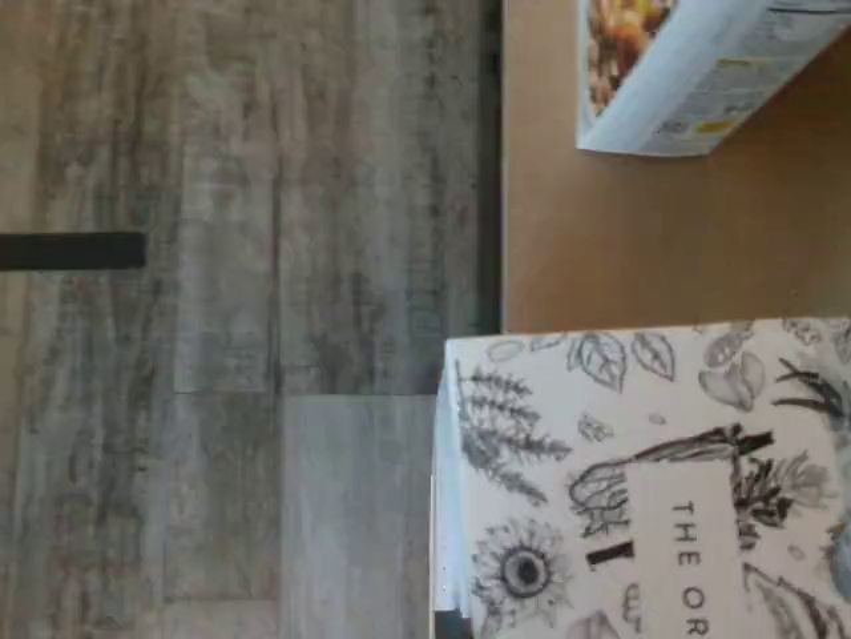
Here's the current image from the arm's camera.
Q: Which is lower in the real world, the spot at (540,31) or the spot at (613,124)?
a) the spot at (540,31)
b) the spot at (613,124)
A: a
